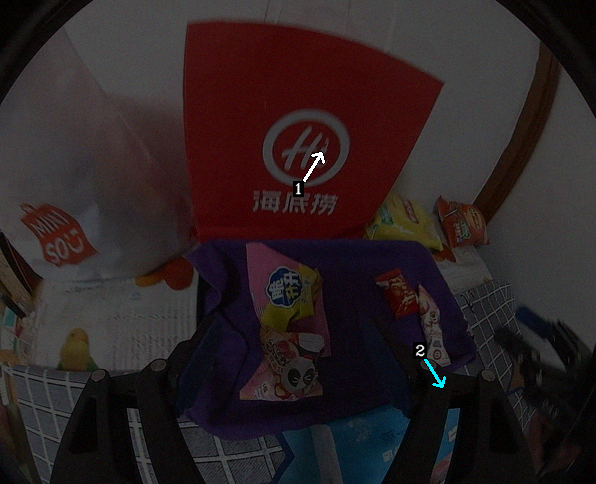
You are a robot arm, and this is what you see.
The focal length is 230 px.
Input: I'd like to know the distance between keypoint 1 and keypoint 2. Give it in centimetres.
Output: About 20.8 centimetres, straight-line.
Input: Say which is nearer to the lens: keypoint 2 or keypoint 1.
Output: I'd say keypoint 2.
